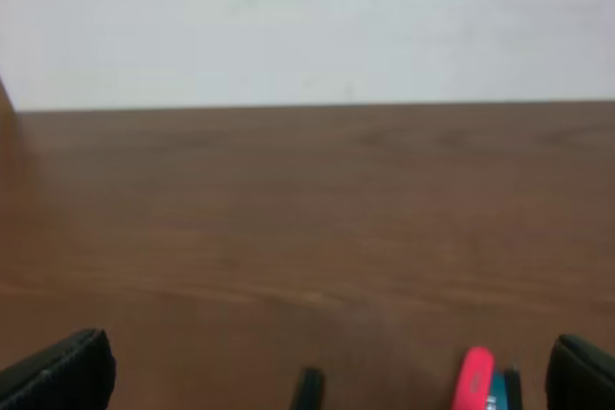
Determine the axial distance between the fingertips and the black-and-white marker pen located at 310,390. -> 110 mm
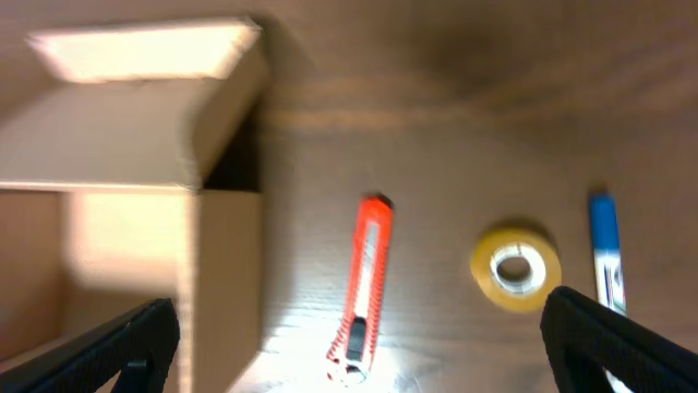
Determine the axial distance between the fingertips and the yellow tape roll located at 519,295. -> 123 mm
